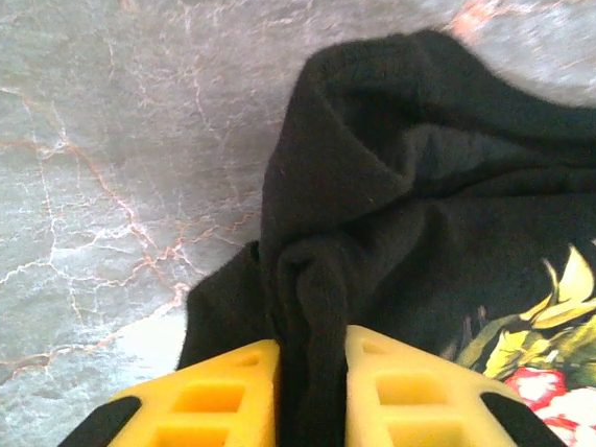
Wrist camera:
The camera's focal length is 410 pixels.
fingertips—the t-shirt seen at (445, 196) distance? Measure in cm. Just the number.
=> 9
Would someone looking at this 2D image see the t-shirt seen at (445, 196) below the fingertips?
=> no
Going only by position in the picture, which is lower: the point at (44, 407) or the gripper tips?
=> the point at (44, 407)
